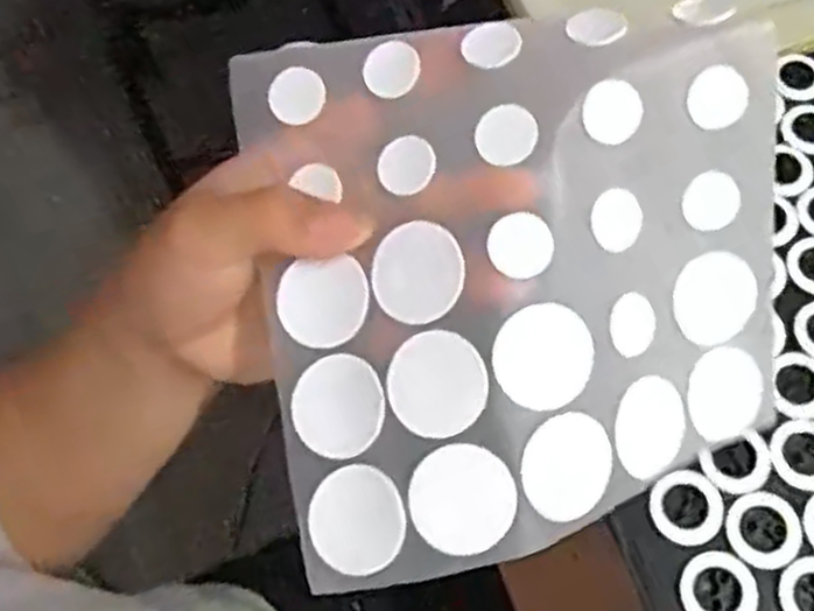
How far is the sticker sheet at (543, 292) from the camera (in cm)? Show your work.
Opposite edges: (493, 23), (493, 565)
Actual size ~ 15.9 cm
Size in pixels = 565 - 23 = 542 px
Focal length ~ 890 px
Depth = focal length * actual size / size in pixels = 890 * 15.9 / 542 = 26.1 cm
